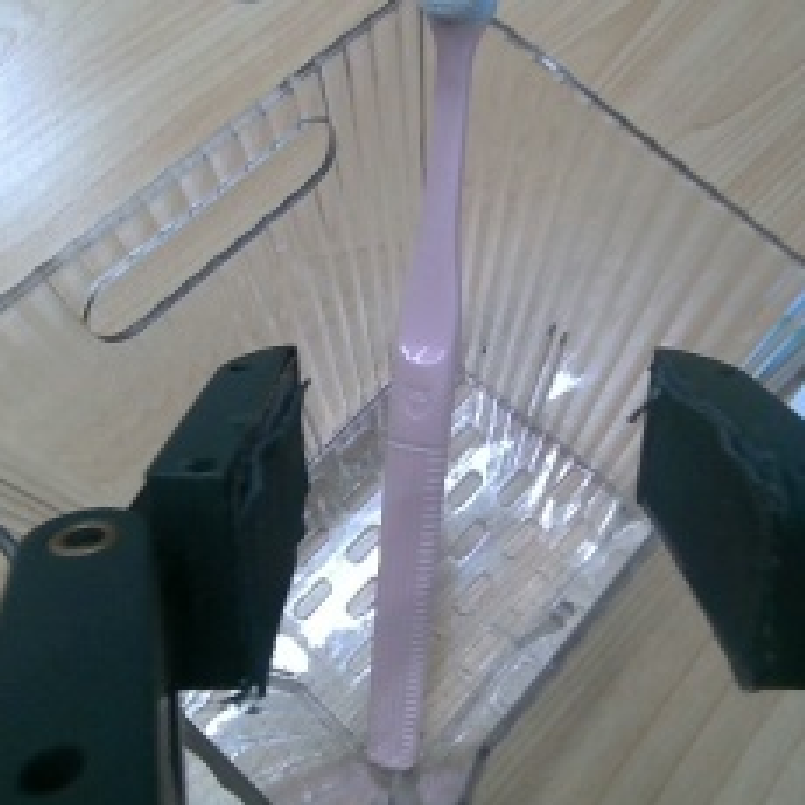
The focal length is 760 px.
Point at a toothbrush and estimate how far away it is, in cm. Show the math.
Location: (425, 358)
Edges: (394, 381), (454, 386)
Size in the image = √((454 - 394)² + (386 - 381)²) = 60 px
True size ≈ 1.1 cm
Distance from the camera = focal length · true size / size in the image = 760 · 1.1 / 60 = 13.9 cm
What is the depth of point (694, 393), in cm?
9.6
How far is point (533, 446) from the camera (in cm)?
21.9
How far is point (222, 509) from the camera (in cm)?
7.7
